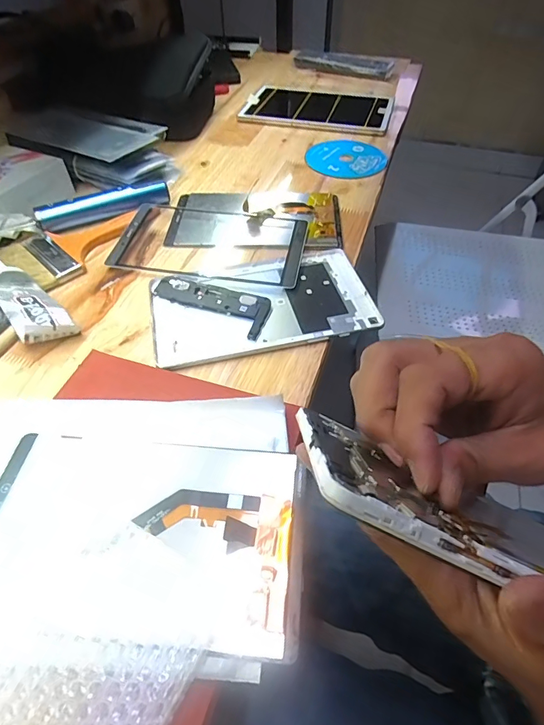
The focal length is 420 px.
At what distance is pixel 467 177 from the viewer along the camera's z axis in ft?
5.809

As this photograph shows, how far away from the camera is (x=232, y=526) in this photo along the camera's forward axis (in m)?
0.248

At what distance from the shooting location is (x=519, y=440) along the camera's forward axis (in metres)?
0.184

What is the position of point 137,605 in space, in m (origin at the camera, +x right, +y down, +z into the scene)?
(-0.073, 0.131, 0.228)

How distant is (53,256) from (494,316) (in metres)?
0.748

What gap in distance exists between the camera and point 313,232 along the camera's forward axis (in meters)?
0.477

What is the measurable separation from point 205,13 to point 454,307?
128.4 centimetres

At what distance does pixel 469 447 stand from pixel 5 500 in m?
0.276

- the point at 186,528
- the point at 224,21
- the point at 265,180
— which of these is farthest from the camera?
the point at 224,21

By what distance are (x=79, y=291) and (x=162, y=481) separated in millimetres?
244

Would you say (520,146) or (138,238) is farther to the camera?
(520,146)

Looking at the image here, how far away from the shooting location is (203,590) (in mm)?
236

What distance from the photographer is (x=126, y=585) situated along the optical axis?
23.4cm

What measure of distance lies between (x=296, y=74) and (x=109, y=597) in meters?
0.894

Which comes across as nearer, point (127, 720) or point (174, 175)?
point (127, 720)

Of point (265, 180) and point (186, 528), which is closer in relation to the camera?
point (186, 528)

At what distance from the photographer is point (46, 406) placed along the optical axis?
1.046 feet

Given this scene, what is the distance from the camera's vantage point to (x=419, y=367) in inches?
6.71

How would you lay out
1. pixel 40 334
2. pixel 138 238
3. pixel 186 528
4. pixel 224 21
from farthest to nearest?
1. pixel 224 21
2. pixel 138 238
3. pixel 40 334
4. pixel 186 528

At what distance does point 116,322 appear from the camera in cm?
39.8

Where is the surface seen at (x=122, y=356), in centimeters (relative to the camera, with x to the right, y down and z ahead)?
(-13.1, -0.5, 36.8)

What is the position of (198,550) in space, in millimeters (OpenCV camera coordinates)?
(-43, 111, 250)

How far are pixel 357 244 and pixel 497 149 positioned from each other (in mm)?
1674
